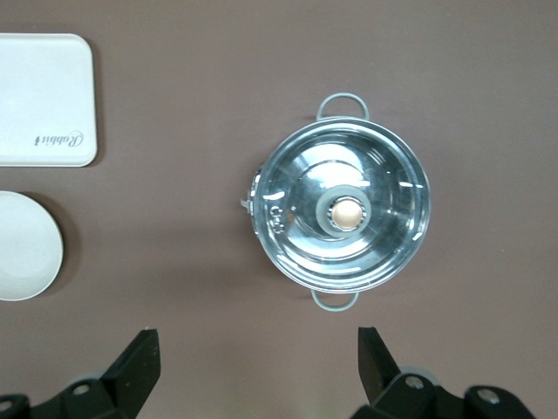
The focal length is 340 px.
Please tell me the depth of the point at column 34, row 334 as seen from the camera. Answer in a sentence. The camera is 63.6 centimeters from the point at column 34, row 334.
In terms of distance to the camera, which is greater: the point at column 401, row 264 or the point at column 134, row 106? Answer in a sentence. The farther one is the point at column 134, row 106.
Camera-to-point at column 242, row 247 range? Tell me briefly. Close to 60.4 centimeters.
